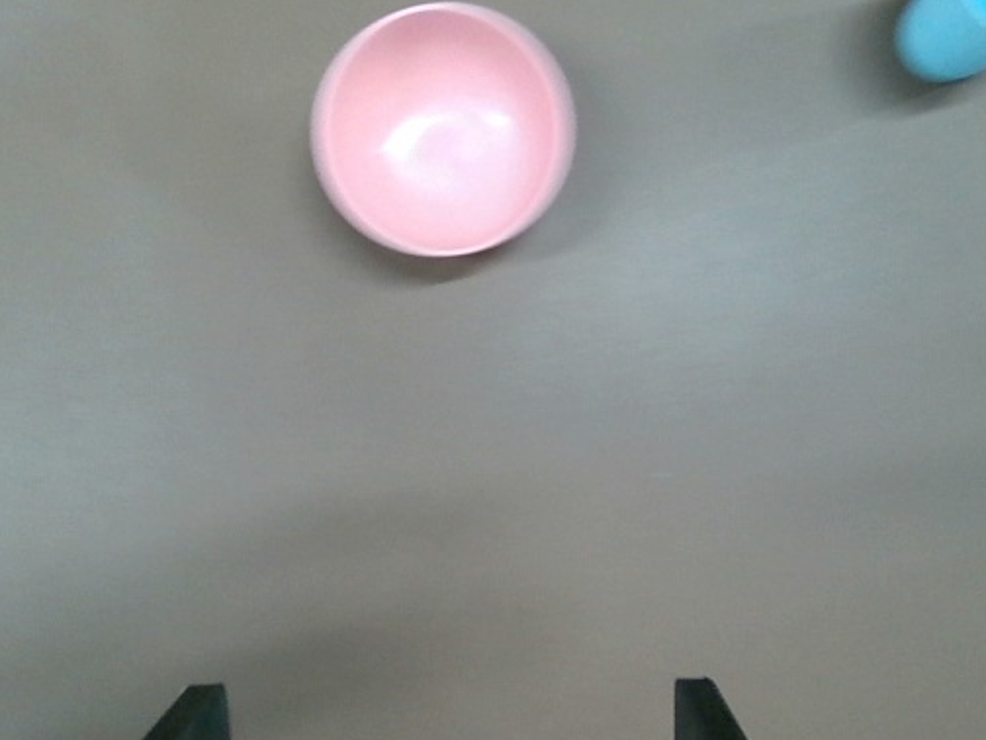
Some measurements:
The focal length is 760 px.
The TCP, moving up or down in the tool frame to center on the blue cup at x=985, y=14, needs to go 9 inches up.
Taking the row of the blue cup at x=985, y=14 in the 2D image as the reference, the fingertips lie below it.
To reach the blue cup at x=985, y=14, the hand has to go right.
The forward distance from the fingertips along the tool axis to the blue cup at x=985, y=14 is 10 inches.
